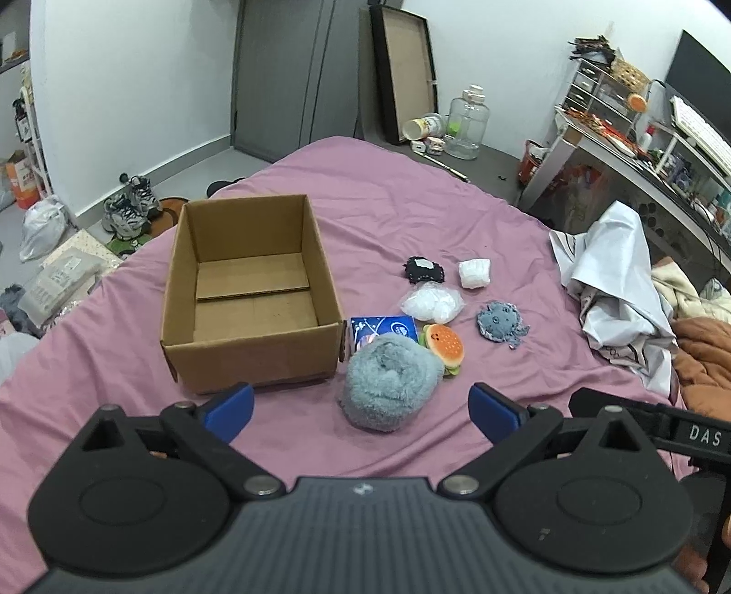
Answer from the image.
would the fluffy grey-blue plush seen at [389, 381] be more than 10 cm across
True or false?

False

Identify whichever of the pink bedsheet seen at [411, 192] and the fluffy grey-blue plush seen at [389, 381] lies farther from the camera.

That would be the pink bedsheet.

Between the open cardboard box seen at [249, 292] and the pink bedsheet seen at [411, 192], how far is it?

approx 36.9 cm

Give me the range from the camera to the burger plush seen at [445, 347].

Estimated at 34.3 cm.

